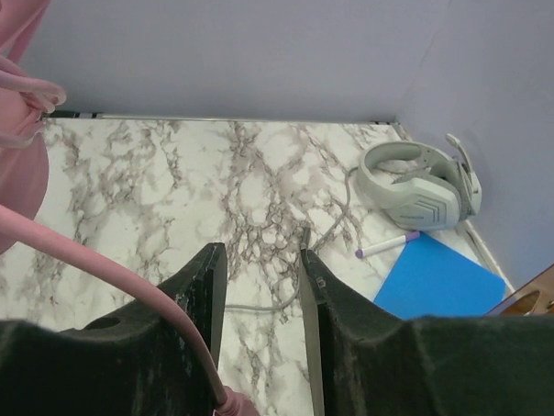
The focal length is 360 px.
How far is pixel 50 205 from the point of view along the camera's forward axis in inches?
20.53

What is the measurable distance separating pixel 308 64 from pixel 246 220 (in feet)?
1.211

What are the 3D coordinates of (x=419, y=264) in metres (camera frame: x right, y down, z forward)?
(0.221, 0.088, 0.553)

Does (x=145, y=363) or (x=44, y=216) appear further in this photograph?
(x=44, y=216)

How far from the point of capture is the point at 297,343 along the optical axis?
44.7 cm

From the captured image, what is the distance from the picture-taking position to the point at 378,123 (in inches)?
33.85

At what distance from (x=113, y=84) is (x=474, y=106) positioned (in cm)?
66.6

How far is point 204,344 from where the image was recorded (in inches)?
3.87

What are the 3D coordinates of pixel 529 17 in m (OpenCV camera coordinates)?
(0.372, -0.279, 0.523)

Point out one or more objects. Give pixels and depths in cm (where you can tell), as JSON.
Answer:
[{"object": "purple-tipped pen", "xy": [387, 246], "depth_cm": 57.0}, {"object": "silver-grey headphones", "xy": [419, 186], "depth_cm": 54.7}, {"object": "pink cable", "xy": [103, 264]}, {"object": "blue sheet", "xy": [442, 278], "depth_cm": 54.2}]

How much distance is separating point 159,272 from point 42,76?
0.451m

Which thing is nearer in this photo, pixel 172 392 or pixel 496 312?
pixel 172 392

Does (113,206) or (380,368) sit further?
(113,206)

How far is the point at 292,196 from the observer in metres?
0.616

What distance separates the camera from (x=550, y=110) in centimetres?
49.6

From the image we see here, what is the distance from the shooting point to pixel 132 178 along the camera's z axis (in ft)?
1.911

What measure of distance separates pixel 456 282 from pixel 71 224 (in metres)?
0.573

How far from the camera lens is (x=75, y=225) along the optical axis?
506 millimetres
